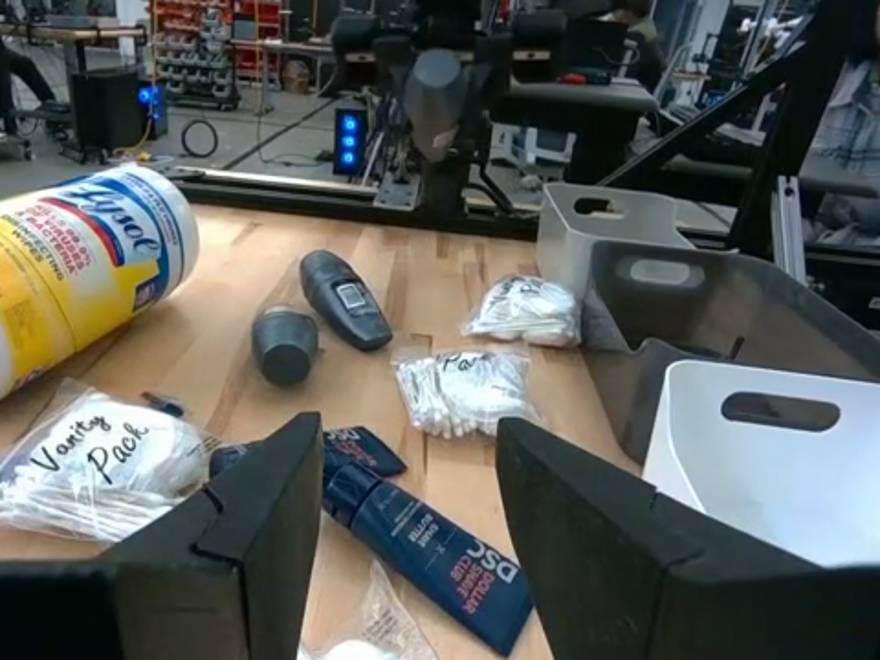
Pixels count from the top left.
The distance from the gripper fingertips to the white packet near (81, 461) is what? I need it in mm. No need to be exact. Just the number. 217
